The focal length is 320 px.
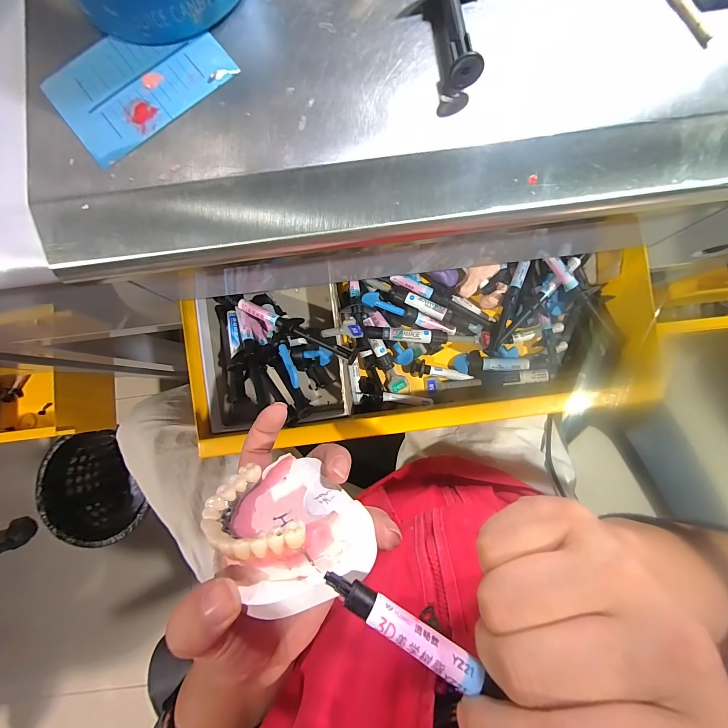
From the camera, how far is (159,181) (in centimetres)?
15.4

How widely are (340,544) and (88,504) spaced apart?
37.15 inches

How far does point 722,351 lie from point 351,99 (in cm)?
150.6

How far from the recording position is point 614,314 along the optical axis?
0.313 m

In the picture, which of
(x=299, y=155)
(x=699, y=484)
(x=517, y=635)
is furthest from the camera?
(x=699, y=484)

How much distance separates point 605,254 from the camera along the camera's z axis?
1.041 ft

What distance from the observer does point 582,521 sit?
118 mm

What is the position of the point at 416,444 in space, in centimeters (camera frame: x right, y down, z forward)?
(7.0, 10.8, 43.2)

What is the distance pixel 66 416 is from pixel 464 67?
707mm

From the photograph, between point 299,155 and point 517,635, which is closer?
point 517,635

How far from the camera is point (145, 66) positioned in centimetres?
16.0

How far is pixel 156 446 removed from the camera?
1.386ft

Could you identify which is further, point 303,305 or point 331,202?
point 303,305

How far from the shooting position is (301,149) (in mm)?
153

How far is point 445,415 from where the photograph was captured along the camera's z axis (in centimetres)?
27.7

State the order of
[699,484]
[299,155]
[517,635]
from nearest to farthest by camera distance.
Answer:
[517,635], [299,155], [699,484]

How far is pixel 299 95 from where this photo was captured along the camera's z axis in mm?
156

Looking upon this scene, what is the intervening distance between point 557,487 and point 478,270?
0.258m

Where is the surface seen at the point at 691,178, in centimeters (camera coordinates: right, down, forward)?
(15.9, -9.0, 15.7)

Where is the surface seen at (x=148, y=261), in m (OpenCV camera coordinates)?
(-0.109, -0.052, 0.164)

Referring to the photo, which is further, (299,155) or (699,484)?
(699,484)

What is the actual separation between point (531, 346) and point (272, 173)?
289mm

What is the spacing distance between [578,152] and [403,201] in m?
0.085
